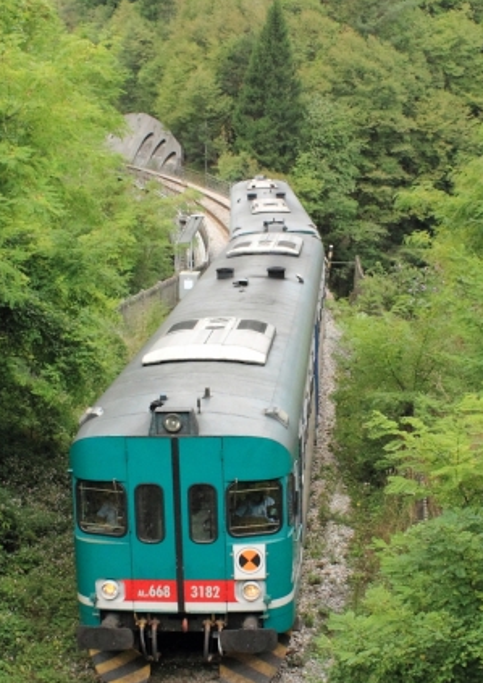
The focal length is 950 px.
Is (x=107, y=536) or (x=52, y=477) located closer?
(x=107, y=536)

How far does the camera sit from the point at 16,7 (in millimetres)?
16120

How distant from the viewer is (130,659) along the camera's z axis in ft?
32.8

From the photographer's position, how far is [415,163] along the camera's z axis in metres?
43.7

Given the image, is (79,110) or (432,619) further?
(79,110)

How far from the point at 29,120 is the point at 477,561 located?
24.5ft

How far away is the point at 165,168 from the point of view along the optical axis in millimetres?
48553

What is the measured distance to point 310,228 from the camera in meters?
19.8

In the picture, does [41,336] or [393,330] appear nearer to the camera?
[41,336]

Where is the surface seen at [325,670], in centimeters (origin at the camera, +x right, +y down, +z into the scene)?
(89, 347, 1004)

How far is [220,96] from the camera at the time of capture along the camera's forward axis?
162 feet

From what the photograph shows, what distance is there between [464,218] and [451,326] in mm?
4605

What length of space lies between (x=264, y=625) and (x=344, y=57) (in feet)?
131

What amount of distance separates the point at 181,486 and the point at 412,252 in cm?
2679

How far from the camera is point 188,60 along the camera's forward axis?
51.3m

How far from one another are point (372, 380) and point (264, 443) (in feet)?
23.7

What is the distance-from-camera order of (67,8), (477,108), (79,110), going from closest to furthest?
(79,110)
(477,108)
(67,8)

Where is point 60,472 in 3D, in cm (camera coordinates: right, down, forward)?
(-275, 199, 1459)

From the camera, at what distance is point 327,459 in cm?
1626

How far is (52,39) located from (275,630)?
11.6 metres

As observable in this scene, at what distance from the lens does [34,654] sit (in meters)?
10.2

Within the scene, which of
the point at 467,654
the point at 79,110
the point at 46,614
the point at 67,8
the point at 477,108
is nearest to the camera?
the point at 467,654

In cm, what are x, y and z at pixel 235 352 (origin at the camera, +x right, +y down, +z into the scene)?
(-7, 12, 1047)
